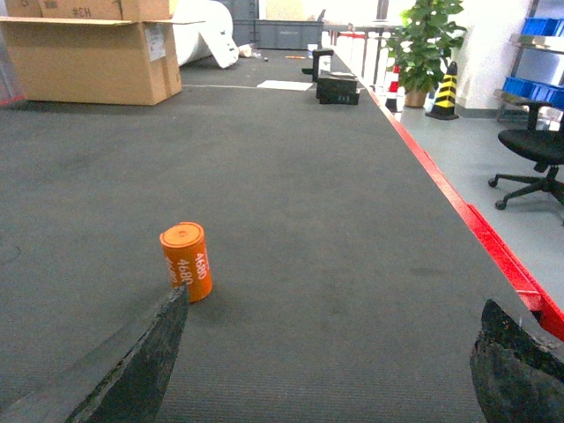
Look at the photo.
Operator: Report the depth value at the smooth red strip at x=493, y=248. Answer in centimetres. Leave out the unit.
Robot: 51.3
Operator: Give me the depth of the surface at x=346, y=212. Answer in centimetres. Leave out the unit.
Robot: 58.6
Operator: Guess how far the surface at x=66, y=272 is from the lens. Answer in centimetres. Leave out the unit.
Robot: 43.8
Operator: How far is it from the surface at x=27, y=94 over to the smooth red strip at x=493, y=248? Answer in centimetres. Leave out the unit.
Robot: 142.1
Operator: How far away from the viewer does the surface at x=153, y=256 sit? Answer in centimetres. Leave out the unit.
Robot: 46.8
Operator: Tell me which of the surface at x=27, y=94 and the surface at x=389, y=354 sits nearer to the lens.
Robot: surface at x=389, y=354
Operator: Is the surface at x=105, y=377 less than 4 cm from the camera? Return a boolean.
Robot: false
